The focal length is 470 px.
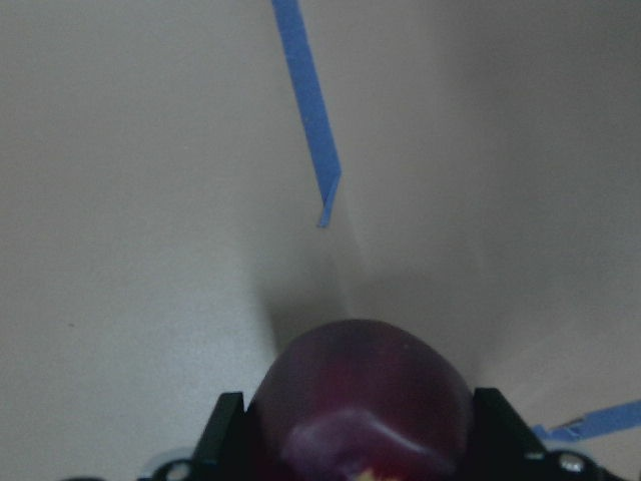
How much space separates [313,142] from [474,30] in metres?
0.073

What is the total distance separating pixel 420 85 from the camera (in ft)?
0.576

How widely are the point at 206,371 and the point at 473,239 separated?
4.57 inches

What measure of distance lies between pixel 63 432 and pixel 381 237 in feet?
0.499

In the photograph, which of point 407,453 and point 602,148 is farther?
point 602,148

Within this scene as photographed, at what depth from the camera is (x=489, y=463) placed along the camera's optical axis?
0.132 metres

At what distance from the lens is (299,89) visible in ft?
0.587

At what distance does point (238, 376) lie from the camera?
0.606 feet

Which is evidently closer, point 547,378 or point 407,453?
point 407,453

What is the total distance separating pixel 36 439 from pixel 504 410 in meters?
0.183

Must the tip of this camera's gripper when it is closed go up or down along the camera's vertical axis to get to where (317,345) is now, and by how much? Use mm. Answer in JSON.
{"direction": "up", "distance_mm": 26}

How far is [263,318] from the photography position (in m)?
0.183

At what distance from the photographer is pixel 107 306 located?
18.7cm

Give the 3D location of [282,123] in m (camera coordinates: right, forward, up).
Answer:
(-0.015, 0.180, 0.045)

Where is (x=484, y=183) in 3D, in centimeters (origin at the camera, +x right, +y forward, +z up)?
(6.1, 17.5, 2.1)

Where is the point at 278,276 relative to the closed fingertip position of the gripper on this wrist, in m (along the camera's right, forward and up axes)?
(-0.029, 0.022, 0.044)

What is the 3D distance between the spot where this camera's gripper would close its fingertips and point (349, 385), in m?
0.040

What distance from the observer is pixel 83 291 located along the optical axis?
0.188m

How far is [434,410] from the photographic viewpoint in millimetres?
125

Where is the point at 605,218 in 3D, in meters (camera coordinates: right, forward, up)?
(0.105, 0.173, 0.008)

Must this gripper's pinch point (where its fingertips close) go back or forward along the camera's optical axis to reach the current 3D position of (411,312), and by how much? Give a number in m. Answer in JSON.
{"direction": "forward", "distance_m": 0.019}

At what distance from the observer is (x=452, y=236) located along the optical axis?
0.581 ft

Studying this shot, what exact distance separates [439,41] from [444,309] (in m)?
0.101

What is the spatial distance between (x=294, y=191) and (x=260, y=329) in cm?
5.6
